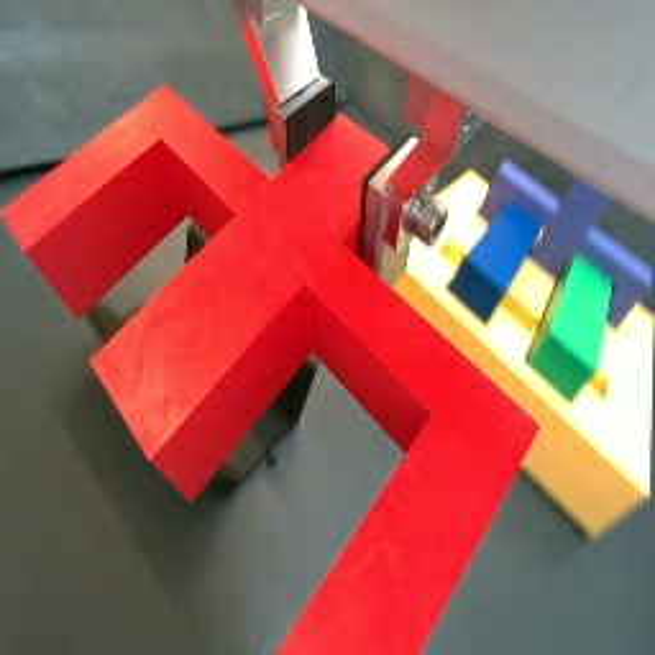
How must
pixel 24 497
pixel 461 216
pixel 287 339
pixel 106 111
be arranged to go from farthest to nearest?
1. pixel 461 216
2. pixel 106 111
3. pixel 24 497
4. pixel 287 339

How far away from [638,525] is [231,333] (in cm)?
37.3

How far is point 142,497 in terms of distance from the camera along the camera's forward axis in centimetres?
21.6

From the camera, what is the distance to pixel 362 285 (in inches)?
4.63

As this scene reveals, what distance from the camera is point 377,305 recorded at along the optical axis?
0.12 metres

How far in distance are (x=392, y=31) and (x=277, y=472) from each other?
211 millimetres

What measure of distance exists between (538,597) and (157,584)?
0.23 meters

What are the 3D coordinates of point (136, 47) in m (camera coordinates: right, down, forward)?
(-0.180, -0.206, 0.388)

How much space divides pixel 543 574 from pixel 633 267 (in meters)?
0.23

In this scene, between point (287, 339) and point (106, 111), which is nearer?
point (287, 339)

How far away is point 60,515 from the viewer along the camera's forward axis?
199 mm

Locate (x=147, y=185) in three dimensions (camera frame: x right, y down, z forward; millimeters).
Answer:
(-69, -42, 157)

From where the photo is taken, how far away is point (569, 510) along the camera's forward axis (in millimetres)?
299

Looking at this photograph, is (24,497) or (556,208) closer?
(24,497)

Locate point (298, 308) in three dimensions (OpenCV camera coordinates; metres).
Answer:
(-0.007, -0.004, 0.122)

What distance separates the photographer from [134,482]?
0.720 ft

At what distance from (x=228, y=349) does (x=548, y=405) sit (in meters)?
0.26

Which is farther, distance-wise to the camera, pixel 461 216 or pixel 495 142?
pixel 495 142

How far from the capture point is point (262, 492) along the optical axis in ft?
0.79

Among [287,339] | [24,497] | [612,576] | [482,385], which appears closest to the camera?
[482,385]

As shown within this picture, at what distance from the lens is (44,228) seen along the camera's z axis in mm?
136

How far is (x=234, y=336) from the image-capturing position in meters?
0.11

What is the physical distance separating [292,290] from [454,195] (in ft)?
1.19
